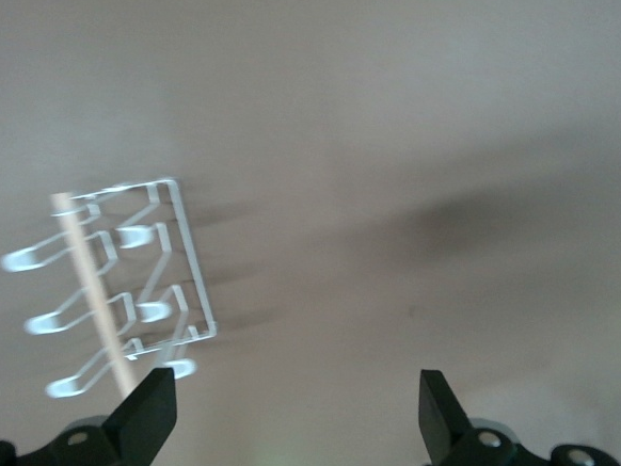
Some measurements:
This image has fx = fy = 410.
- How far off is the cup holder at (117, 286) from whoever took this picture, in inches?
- 22.6 inches
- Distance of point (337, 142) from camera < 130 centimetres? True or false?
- True
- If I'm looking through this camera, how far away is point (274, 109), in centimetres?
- 55.2 centimetres
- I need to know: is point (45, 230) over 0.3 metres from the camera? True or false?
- True
